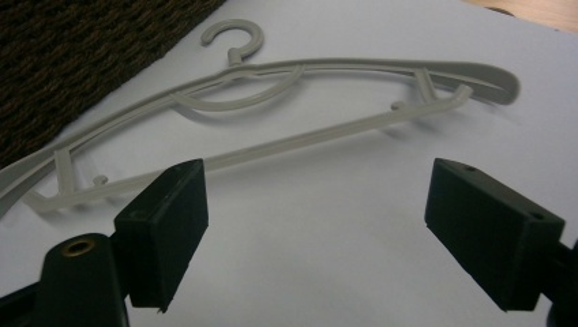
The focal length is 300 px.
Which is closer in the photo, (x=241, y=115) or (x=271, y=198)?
(x=271, y=198)

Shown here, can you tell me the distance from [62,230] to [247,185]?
14.4 centimetres

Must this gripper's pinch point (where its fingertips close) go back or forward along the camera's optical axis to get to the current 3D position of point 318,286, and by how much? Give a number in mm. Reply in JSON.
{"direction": "forward", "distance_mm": 79}

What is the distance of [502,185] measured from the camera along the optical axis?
78 mm

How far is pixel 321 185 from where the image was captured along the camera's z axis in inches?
8.83

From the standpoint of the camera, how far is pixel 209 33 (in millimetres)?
307

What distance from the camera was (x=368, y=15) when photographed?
30.8cm

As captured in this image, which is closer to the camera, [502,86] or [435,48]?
[502,86]

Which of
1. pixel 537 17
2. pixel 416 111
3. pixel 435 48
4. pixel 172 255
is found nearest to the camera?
pixel 172 255

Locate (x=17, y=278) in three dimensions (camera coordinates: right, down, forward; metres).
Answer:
(-0.191, 0.081, 0.207)

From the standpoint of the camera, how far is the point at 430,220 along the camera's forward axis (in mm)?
97

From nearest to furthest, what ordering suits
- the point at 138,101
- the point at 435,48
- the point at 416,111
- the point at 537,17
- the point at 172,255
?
the point at 172,255 < the point at 416,111 < the point at 138,101 < the point at 435,48 < the point at 537,17

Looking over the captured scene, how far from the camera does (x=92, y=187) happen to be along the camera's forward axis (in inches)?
8.66

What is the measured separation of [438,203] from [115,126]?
0.264m

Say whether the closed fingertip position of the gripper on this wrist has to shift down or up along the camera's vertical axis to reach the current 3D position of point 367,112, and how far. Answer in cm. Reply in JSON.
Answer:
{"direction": "up", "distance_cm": 5.2}

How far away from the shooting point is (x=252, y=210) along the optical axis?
21.9 centimetres

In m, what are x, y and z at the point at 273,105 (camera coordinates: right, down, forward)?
(-0.013, -0.052, 0.263)

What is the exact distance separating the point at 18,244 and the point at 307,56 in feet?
0.929

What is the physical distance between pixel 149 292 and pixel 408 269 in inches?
6.71

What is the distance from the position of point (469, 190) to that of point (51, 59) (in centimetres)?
29.2

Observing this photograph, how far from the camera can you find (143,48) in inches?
11.12

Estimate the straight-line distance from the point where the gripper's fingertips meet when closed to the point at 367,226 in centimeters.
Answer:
11.2

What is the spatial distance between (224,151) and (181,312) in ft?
0.394

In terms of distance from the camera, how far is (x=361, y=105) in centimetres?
25.6

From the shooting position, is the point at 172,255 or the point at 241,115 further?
the point at 241,115

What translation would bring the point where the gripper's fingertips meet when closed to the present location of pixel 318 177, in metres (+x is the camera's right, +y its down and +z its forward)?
(0.014, 0.002, 0.115)

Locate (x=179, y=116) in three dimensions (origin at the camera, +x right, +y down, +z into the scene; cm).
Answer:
(-9.7, -4.3, 26.5)
